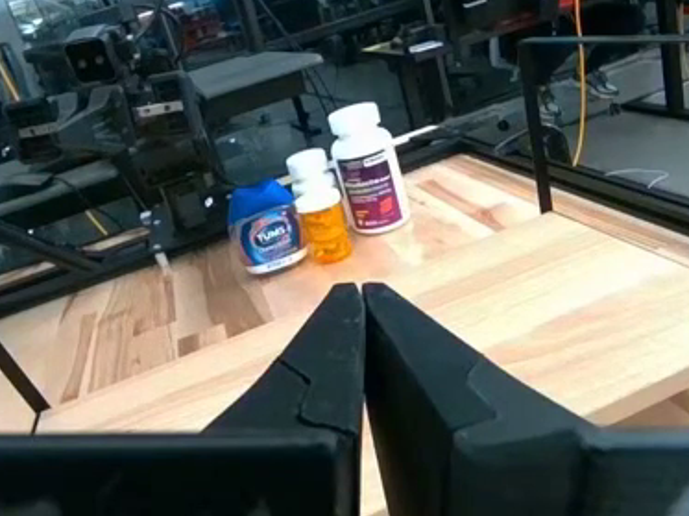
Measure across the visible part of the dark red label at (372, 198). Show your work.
Real size ≈ 7.3 cm
Edge pixels: (362, 158), (379, 226)
Size in pixels = √((379 − 362)² + (226 − 158)²) = 70 px
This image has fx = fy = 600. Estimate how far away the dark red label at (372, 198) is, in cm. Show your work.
Distance = focal length × real size / size in pixels = 600 × 7.3 / 70 = 62.6 cm
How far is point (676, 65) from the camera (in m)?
2.925
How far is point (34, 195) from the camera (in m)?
1.009
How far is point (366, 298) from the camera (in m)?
0.097
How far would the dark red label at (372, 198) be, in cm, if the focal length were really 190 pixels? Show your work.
Distance = focal length × real size / size in pixels = 190 × 7.3 / 70 = 19.8 cm
